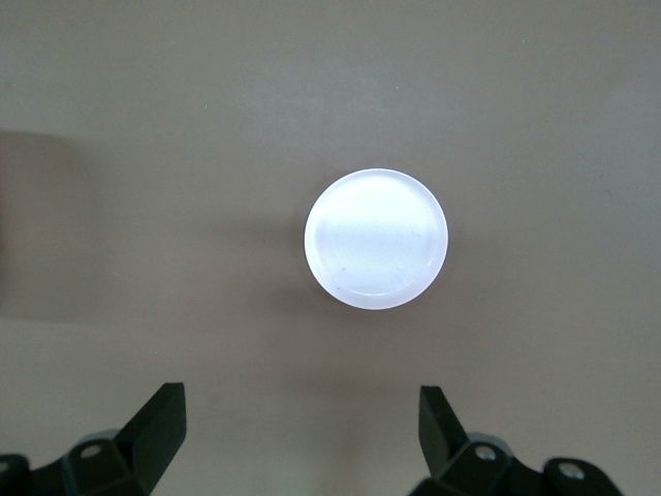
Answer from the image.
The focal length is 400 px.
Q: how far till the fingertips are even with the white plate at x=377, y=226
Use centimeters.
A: Around 36.8 centimeters to go.
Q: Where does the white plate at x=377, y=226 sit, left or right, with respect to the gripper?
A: Going by the photo, right.
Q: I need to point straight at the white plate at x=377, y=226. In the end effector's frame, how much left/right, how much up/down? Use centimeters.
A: Move 7.2 centimeters right and 4.7 centimeters up.
